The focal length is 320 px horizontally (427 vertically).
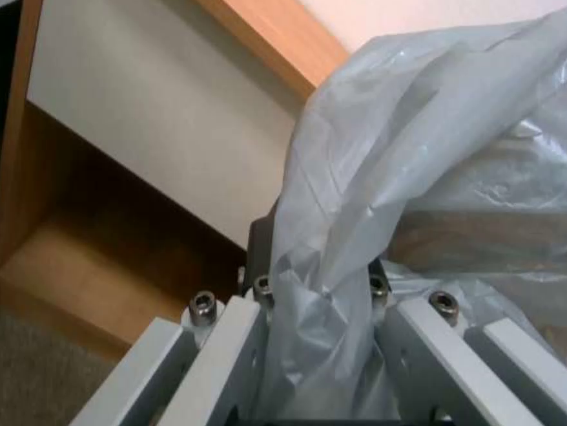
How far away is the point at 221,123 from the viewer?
291mm

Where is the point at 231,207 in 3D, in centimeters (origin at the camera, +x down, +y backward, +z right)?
(-0.4, -33.1, -5.5)

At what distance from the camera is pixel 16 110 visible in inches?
11.40

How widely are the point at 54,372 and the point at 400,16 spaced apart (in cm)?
68.8

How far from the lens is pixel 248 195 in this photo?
325mm

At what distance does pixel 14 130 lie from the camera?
29.9 centimetres

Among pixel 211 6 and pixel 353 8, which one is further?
pixel 353 8

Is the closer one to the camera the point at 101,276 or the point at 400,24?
the point at 101,276

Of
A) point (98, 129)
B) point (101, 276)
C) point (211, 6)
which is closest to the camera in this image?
point (211, 6)

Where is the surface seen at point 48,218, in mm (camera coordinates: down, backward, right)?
(6, -469, -364)

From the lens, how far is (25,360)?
0.41 meters

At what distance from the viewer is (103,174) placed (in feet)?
1.90

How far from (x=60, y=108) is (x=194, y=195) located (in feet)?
0.45

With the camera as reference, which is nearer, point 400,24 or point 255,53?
point 255,53

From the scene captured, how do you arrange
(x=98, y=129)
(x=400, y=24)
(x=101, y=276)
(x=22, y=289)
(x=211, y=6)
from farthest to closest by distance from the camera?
1. (x=400, y=24)
2. (x=101, y=276)
3. (x=22, y=289)
4. (x=98, y=129)
5. (x=211, y=6)

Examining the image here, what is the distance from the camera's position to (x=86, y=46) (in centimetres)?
26.2

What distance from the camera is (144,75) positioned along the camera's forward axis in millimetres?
272

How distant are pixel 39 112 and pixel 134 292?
0.816 ft

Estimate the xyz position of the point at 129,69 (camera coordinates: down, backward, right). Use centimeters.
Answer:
(-9.5, -27.0, -13.6)

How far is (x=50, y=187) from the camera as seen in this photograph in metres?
0.44

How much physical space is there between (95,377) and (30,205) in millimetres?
206

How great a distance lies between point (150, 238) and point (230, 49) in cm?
39.3

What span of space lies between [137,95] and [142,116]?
0.01 metres
